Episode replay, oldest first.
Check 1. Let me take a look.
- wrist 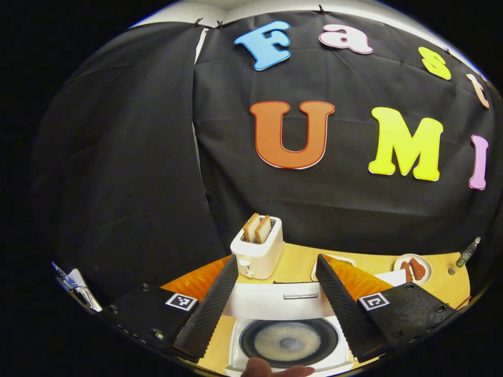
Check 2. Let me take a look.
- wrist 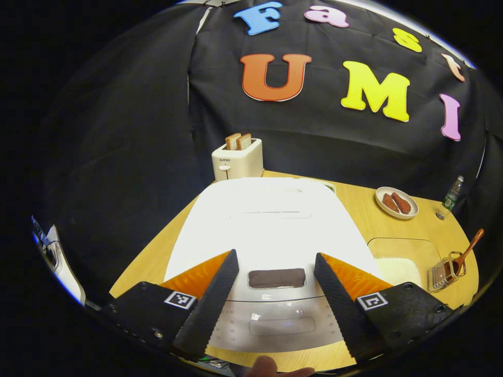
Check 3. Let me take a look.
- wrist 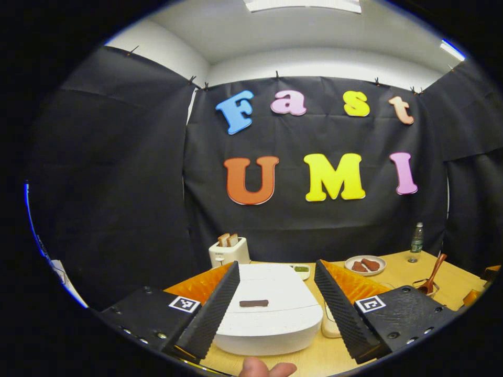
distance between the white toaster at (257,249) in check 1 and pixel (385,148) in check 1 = 572 millimeters
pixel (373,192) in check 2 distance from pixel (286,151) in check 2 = 418 millimeters
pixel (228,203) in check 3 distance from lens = 930 millimeters
